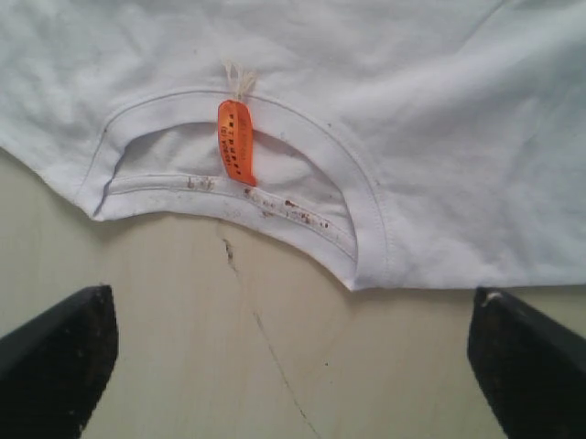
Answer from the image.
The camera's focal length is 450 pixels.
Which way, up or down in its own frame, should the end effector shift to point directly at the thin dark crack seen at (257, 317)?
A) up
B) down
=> B) down
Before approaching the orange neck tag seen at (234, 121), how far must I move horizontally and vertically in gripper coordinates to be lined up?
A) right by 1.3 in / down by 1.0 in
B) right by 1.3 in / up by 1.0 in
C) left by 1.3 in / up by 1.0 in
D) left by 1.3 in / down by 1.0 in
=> C) left by 1.3 in / up by 1.0 in
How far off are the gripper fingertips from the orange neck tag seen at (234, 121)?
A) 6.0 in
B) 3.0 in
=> A) 6.0 in
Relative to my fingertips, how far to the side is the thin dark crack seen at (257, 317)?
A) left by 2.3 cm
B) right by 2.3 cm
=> A) left by 2.3 cm
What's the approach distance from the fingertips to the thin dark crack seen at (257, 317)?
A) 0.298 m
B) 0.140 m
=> B) 0.140 m
